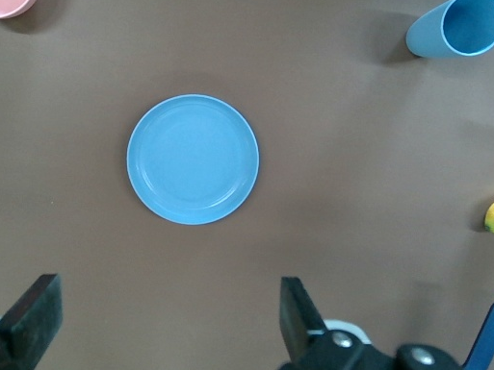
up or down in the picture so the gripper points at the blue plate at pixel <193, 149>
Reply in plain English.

Head up to aim at the blue plate at pixel <193, 149>.

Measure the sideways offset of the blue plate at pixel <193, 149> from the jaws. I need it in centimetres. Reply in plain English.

From here, 0.6 centimeters right.

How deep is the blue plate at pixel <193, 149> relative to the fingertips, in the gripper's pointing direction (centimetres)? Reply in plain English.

41.9 centimeters or so.

